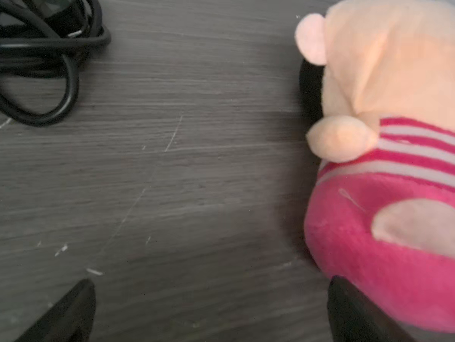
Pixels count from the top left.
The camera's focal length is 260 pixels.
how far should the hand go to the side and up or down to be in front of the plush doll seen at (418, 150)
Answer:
About 8.9 cm right and 3.4 cm up.
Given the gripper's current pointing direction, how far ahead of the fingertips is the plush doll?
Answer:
3.9 cm in the pointing direction.
